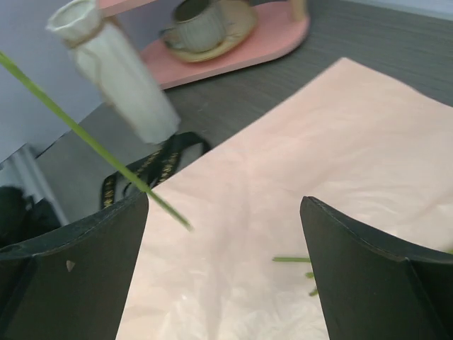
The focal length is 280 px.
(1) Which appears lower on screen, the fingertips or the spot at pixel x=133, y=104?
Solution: The fingertips.
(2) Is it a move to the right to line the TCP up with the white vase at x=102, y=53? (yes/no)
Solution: No.
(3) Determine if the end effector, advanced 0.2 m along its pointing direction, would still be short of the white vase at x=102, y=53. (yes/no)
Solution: Yes.
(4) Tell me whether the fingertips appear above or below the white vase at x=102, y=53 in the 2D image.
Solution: Below.
